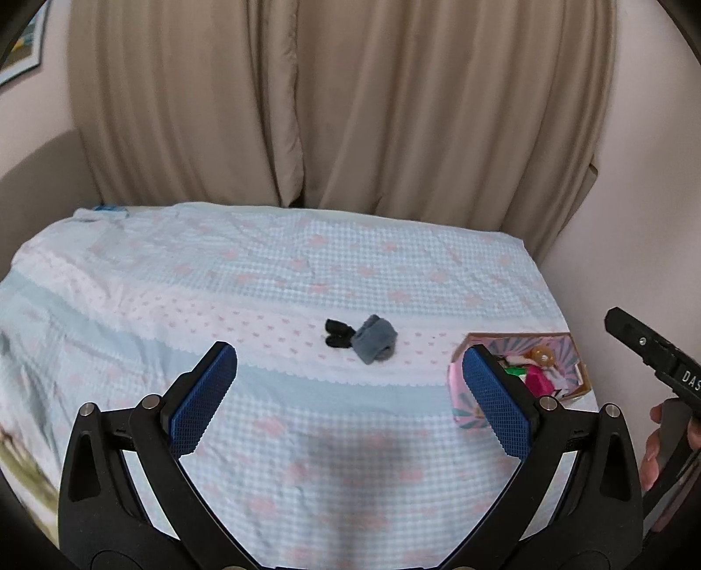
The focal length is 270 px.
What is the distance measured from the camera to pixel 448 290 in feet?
2.278

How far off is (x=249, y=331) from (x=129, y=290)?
0.396m

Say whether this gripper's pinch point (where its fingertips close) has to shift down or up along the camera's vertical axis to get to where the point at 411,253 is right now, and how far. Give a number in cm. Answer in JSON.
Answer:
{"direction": "up", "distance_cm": 8.1}

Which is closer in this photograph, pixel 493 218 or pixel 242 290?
pixel 242 290

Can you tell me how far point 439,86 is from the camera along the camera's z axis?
2.065 feet

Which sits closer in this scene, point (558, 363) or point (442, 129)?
point (558, 363)

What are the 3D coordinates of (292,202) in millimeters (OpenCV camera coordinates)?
(-204, -237, 922)

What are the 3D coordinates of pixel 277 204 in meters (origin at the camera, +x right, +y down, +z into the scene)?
(-0.257, -0.228, 0.916)

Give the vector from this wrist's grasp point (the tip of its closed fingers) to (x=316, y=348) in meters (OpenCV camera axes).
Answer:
(-0.070, 0.130, 0.417)

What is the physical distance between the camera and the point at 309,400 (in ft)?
1.510

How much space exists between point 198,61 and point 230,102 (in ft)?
0.646

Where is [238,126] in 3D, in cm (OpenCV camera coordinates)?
(-34.9, -44.6, 71.0)

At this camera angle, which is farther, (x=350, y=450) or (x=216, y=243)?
(x=216, y=243)

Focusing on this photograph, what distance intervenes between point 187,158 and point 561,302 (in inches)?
59.71

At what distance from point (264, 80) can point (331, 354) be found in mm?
762

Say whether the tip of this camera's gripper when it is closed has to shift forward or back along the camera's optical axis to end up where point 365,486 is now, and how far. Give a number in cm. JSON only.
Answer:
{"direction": "forward", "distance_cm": 21.6}

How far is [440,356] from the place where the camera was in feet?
1.817

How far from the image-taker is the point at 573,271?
766 millimetres

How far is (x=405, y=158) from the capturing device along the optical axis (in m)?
0.824

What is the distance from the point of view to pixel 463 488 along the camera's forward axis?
336mm

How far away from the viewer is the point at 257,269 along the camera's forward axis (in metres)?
0.683

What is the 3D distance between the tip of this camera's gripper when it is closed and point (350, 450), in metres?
0.389

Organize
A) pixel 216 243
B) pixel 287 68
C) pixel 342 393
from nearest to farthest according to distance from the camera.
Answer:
pixel 342 393 < pixel 287 68 < pixel 216 243

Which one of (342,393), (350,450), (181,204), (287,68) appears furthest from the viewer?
(181,204)

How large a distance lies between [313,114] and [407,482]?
97.9cm

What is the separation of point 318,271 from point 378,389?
0.342 meters

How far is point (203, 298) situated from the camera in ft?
1.936
